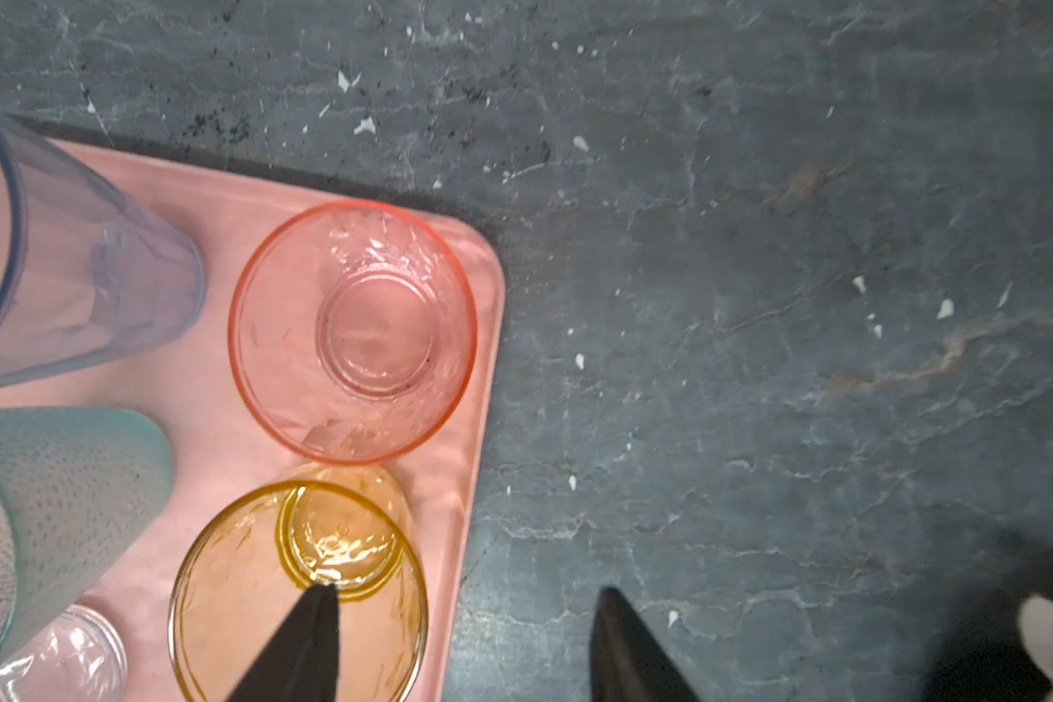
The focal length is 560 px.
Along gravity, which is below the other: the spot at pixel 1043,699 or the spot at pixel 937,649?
the spot at pixel 937,649
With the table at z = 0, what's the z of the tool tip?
19 centimetres
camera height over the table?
28 centimetres
